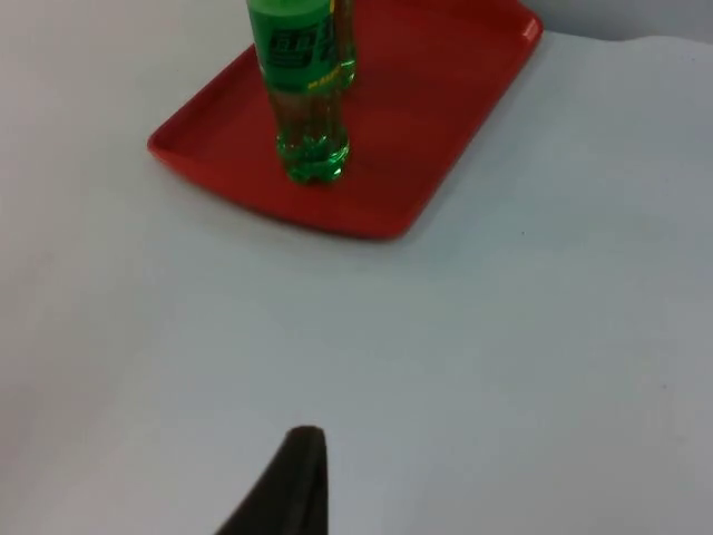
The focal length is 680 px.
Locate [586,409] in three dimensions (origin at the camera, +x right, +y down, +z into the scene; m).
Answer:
(0.145, 0.077, 0.428)

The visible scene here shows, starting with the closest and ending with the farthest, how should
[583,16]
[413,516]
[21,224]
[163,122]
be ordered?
[413,516]
[21,224]
[163,122]
[583,16]

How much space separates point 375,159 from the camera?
588mm

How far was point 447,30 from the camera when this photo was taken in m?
0.712

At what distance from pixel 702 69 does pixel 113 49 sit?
59.6 centimetres

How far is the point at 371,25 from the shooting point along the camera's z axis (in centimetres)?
72.8

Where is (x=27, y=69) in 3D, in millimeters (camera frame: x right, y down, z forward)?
(-344, -228, 719)

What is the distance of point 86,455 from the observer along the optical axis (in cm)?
42.8

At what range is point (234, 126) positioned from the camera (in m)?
0.630

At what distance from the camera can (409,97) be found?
0.642 metres

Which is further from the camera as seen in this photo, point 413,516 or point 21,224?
point 21,224

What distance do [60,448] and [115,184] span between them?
250 millimetres

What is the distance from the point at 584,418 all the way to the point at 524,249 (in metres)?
0.145

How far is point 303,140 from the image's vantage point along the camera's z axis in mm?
546

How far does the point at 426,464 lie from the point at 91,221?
34.3 cm

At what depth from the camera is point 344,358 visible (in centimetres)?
46.3

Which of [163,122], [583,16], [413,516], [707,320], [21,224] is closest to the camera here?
[413,516]

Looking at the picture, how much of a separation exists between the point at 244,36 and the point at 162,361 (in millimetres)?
418

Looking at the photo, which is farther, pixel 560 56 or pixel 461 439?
pixel 560 56

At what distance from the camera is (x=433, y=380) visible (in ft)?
1.468

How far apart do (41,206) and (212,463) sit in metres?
0.298

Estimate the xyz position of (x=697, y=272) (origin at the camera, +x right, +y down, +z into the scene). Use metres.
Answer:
(0.246, -0.010, 0.493)

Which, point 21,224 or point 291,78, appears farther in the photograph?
point 21,224
